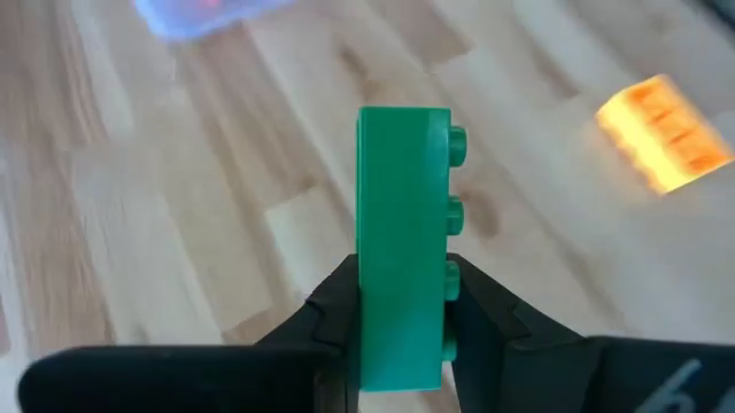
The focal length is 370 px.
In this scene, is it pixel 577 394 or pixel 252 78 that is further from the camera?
pixel 252 78

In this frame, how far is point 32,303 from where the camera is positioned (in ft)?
0.601

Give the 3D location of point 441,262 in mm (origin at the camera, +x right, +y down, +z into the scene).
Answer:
(16, 12, 83)

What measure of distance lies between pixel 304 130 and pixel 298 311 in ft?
0.562

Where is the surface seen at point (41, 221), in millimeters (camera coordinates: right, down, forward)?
(-177, 6, 198)

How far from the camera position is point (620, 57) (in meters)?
0.259

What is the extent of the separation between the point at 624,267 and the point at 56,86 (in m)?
0.354

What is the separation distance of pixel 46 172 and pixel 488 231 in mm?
252

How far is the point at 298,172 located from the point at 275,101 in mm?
53

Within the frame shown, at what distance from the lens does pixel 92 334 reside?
0.179m

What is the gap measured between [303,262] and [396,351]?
4.78 inches

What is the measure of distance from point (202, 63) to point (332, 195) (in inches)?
5.02

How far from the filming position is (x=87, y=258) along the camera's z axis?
192 millimetres

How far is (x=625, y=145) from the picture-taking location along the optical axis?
230mm

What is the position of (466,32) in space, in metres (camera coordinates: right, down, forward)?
(0.068, -0.125, 0.261)

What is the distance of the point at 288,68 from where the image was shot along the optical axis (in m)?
0.243

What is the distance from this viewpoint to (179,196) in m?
0.207

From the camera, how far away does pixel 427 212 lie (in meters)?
0.082

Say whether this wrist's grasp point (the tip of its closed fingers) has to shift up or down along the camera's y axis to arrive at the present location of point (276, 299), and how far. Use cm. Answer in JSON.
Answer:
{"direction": "down", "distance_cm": 2.7}

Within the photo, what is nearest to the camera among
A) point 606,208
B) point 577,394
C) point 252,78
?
point 577,394

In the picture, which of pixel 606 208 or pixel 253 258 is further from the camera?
pixel 606 208

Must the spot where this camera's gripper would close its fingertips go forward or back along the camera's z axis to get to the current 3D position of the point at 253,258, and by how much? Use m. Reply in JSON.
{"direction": "forward", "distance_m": 0.087}

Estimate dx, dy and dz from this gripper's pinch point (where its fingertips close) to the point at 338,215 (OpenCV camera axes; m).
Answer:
(-0.028, -0.016, 0.098)

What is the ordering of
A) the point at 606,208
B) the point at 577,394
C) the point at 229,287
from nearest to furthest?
1. the point at 577,394
2. the point at 229,287
3. the point at 606,208

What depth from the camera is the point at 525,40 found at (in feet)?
0.855

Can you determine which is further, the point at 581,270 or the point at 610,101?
the point at 610,101

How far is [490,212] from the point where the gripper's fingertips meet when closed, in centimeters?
12.0
